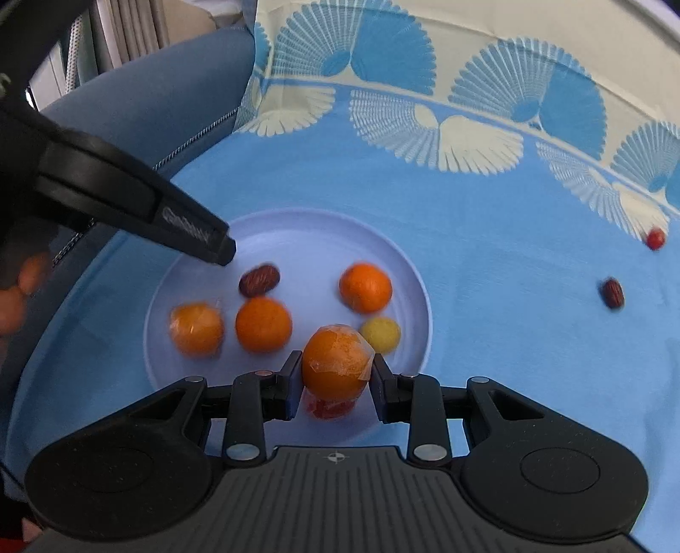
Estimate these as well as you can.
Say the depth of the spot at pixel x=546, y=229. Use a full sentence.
The camera sees the spot at pixel x=546, y=229 at a depth of 11.3 inches.
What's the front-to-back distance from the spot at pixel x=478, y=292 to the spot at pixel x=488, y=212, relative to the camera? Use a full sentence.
The spot at pixel x=488, y=212 is more remote from the camera than the spot at pixel x=478, y=292 by 2.4 inches.
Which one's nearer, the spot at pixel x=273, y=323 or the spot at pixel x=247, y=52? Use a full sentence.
Comparing the spot at pixel x=273, y=323 and the spot at pixel x=247, y=52, the smaller distance from the camera belongs to the spot at pixel x=273, y=323.
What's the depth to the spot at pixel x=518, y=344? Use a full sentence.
The spot at pixel x=518, y=344 lies at roughly 8.3 inches from the camera.
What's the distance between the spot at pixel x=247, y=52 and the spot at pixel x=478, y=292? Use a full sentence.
distance from the spot at pixel x=247, y=52 to the spot at pixel x=478, y=292 is roughly 19.2 inches
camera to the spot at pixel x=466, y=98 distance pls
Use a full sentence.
The estimated depth of the spot at pixel x=466, y=98 from the camera is 15.6 inches.
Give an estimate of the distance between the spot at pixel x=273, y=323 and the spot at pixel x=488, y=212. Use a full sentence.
The distance from the spot at pixel x=273, y=323 to the spot at pixel x=488, y=212 is 9.8 inches.
